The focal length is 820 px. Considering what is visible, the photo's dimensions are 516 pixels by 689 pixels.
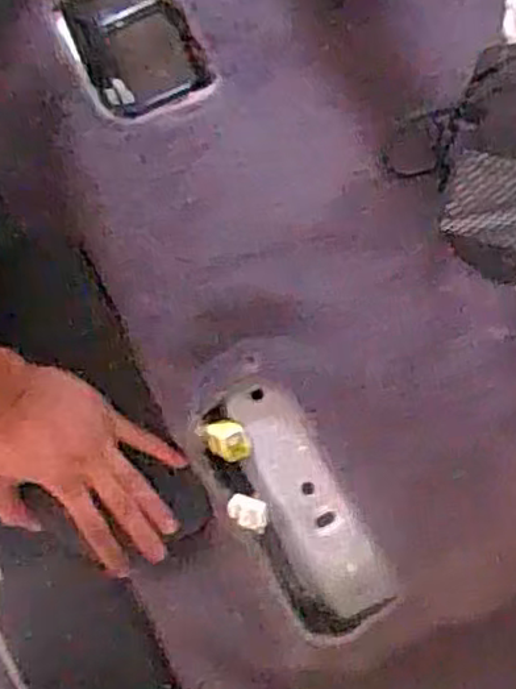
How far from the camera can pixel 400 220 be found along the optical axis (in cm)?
57.5

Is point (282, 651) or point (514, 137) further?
point (282, 651)

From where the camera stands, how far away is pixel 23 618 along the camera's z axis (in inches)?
28.33

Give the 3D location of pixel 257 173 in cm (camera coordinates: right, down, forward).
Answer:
(0.2, -12.1, 60.6)

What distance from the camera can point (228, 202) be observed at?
60.2cm

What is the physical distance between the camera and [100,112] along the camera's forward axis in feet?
2.05

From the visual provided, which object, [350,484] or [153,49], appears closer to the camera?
[350,484]

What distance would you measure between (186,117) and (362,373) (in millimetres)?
225

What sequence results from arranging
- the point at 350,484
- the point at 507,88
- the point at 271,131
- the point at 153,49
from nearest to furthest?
the point at 507,88 < the point at 350,484 < the point at 271,131 < the point at 153,49

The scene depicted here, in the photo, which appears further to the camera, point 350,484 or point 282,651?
point 282,651

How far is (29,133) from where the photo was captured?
2.059 feet

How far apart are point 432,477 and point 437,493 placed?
0.01 meters

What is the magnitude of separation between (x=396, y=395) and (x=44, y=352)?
0.28 m

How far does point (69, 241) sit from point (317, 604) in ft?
1.05

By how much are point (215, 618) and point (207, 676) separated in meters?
0.05

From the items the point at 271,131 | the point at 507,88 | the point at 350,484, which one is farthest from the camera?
the point at 271,131

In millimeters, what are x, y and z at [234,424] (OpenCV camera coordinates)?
(-15, 56, 571)

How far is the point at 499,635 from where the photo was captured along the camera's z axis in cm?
62.1

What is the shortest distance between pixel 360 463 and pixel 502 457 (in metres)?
0.10

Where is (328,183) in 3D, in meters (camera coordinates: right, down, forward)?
(0.052, -0.113, 0.597)

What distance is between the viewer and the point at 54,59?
25.09 inches

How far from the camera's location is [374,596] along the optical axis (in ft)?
1.86

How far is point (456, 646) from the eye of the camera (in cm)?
63.2
